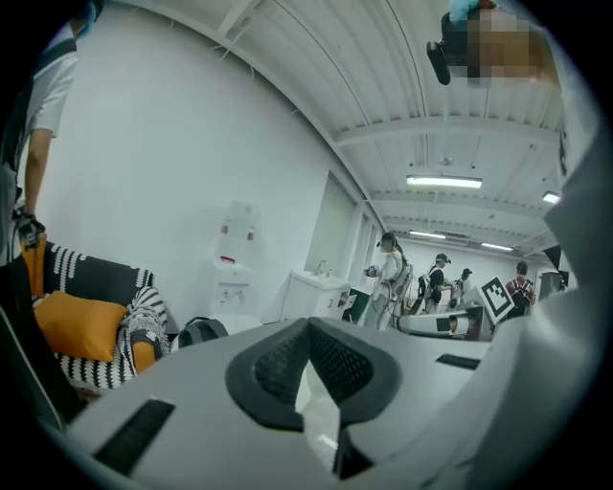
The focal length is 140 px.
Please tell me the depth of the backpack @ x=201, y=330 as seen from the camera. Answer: 59.7 cm
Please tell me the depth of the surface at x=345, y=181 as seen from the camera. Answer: 263.3 cm
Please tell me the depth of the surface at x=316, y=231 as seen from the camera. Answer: 232.6 cm
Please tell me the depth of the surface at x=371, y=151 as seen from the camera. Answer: 203.0 cm
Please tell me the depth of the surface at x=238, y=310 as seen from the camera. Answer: 100.4 cm
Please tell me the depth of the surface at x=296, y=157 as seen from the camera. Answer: 160.5 cm
